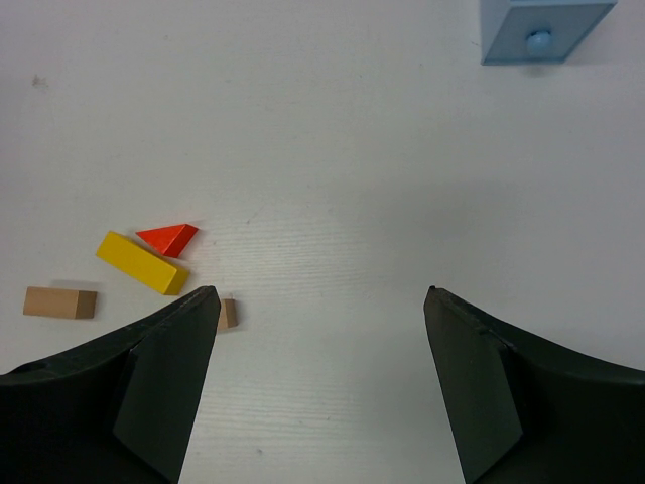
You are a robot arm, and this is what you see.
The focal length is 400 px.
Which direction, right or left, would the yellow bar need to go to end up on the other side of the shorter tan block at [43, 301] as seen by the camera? left
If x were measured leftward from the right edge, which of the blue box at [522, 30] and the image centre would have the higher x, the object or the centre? the centre
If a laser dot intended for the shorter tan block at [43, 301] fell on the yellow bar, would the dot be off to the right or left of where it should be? right
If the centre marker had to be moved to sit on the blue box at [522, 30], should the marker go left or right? right
